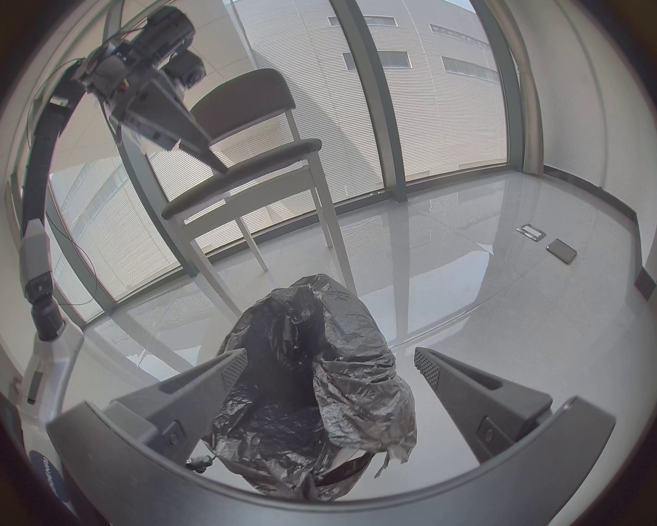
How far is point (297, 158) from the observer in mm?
329

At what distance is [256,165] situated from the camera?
31.0 cm

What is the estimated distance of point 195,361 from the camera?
52.4cm

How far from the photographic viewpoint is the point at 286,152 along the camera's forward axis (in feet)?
1.023
